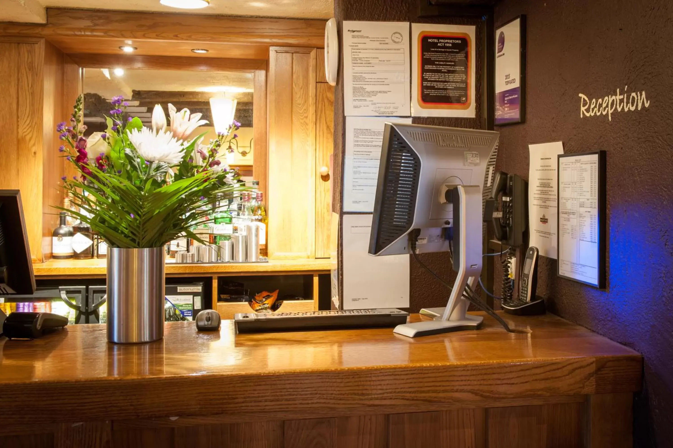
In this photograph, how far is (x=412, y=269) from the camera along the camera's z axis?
95.2 inches

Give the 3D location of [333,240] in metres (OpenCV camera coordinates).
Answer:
(-0.01, 0.07, 2.58)

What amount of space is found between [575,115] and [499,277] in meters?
0.75

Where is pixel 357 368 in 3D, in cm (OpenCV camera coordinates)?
(5, 32, 135)

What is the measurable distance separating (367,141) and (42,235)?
2066mm

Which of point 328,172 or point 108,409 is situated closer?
point 108,409

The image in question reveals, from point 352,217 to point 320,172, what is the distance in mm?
1291

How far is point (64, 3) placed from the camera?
3281 mm

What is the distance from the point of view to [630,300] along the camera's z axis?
1.55 m

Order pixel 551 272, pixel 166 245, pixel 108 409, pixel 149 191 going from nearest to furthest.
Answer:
pixel 108 409 → pixel 149 191 → pixel 551 272 → pixel 166 245

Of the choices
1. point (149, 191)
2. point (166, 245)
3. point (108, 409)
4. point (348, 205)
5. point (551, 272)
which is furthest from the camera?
point (166, 245)

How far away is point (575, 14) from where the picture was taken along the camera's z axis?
179 cm

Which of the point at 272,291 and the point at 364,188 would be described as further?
the point at 272,291

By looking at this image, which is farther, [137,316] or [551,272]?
[551,272]

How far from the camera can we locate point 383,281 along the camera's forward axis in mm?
2404

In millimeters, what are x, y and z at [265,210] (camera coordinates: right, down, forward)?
(-445, -85, 3832)

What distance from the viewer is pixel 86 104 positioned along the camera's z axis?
3836mm

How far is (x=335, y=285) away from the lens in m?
2.51

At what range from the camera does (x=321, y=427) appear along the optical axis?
4.65 feet

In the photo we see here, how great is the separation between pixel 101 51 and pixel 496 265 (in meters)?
2.72

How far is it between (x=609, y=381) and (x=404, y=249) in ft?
2.06

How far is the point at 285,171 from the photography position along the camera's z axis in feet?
11.9

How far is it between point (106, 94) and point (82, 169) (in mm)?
2549
